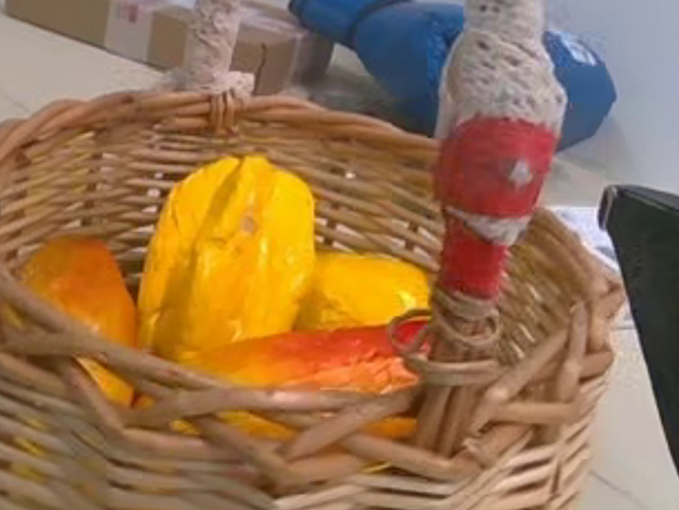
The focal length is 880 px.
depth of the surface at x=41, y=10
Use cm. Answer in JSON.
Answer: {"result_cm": 75.4}
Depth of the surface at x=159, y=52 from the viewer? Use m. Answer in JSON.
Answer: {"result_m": 0.725}
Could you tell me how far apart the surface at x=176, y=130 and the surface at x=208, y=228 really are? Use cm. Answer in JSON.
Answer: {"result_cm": 4.8}
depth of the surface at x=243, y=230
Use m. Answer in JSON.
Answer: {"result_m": 0.309}
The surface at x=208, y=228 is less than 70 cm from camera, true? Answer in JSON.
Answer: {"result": true}
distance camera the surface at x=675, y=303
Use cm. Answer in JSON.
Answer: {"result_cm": 9.1}
